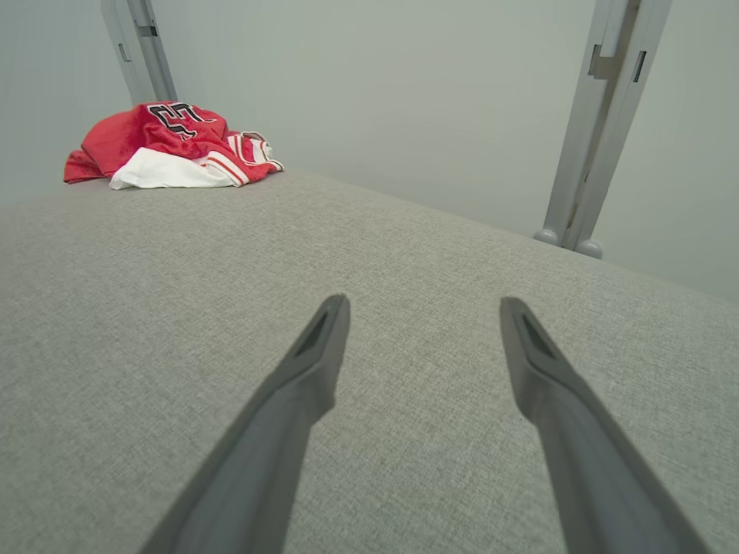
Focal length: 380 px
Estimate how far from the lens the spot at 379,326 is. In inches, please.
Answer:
Approximately 9.0 in
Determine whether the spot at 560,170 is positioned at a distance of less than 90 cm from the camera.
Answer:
Yep
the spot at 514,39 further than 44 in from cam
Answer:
Nope
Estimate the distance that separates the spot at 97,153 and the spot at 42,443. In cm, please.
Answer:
Approximately 36.5 cm
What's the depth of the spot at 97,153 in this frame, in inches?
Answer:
Approximately 17.5 in
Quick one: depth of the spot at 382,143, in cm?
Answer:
Approximately 71.0 cm
